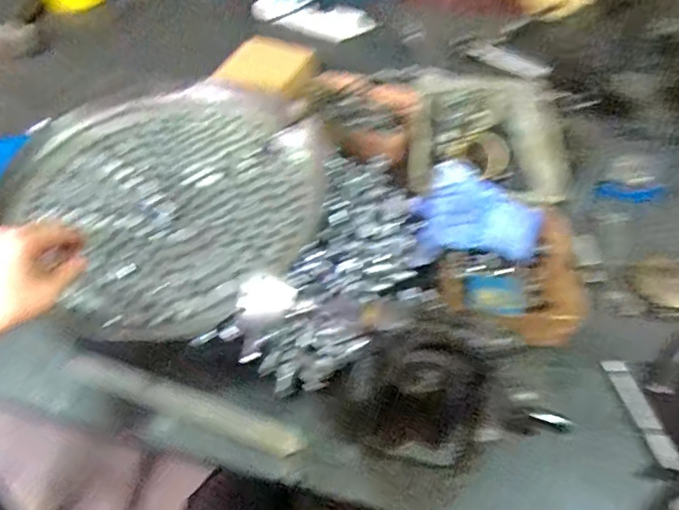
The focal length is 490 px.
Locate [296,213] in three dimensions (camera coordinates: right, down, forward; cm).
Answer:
(-5.1, -4.8, 57.7)

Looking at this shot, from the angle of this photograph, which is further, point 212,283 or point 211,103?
point 211,103

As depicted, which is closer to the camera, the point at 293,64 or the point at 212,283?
the point at 212,283

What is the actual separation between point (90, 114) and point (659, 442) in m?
0.763

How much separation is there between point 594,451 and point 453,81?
528 millimetres

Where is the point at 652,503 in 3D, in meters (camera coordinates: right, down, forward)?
(0.271, 0.216, 0.450)

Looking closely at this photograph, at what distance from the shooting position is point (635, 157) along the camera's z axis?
0.740m

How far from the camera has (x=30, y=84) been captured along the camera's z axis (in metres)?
0.923

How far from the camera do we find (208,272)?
532 millimetres

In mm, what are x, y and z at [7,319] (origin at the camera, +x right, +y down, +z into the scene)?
(-259, 50, 367)

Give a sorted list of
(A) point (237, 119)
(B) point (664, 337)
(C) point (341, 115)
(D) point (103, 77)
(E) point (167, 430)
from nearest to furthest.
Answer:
(E) point (167, 430) < (B) point (664, 337) < (A) point (237, 119) < (C) point (341, 115) < (D) point (103, 77)

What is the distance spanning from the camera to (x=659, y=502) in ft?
1.480

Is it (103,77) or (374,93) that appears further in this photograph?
(103,77)

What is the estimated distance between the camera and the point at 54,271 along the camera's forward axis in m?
0.401

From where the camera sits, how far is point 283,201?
596 mm

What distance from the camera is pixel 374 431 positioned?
0.460 m

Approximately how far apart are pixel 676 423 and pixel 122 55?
112.1cm

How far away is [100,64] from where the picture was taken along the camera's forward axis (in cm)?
100.7

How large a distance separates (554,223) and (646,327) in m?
0.147

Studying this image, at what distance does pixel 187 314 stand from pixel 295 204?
0.609ft

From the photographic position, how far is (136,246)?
0.548 m

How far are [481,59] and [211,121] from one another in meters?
0.527

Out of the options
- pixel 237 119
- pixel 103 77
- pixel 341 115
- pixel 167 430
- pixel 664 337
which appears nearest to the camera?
pixel 167 430
